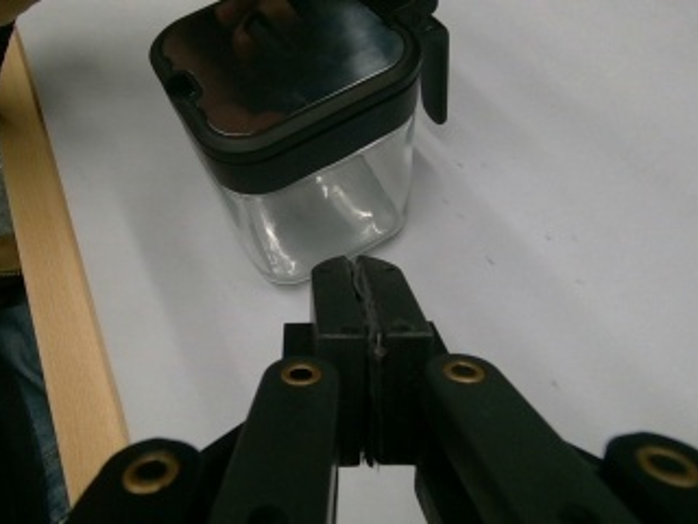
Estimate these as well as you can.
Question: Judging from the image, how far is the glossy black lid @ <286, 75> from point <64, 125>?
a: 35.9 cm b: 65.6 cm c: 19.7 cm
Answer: c

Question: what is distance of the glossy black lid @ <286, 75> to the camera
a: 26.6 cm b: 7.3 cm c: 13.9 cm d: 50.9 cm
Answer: c

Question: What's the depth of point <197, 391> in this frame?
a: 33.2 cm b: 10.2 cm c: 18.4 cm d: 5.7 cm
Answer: c

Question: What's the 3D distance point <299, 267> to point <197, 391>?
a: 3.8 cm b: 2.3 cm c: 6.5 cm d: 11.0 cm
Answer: c

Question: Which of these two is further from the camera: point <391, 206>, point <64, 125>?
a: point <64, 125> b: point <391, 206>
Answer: a

